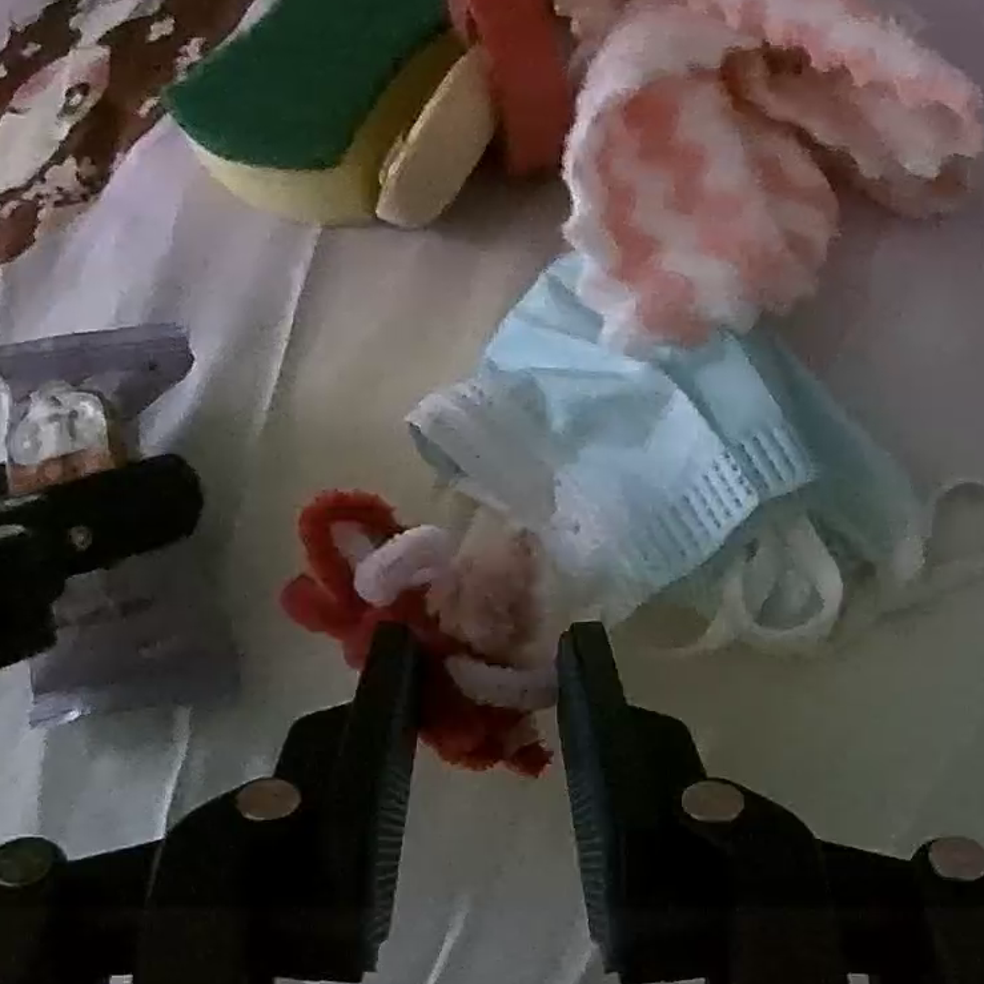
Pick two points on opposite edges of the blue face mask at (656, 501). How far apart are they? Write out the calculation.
Real size ≈ 5.7 cm
Edge pixels: (570, 587), (796, 363)
Apparent size = √((796 - 570)² + (587 - 363)²) = 318 px
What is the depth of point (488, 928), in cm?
13.8
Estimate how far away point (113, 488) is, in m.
0.15
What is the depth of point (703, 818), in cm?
7.4
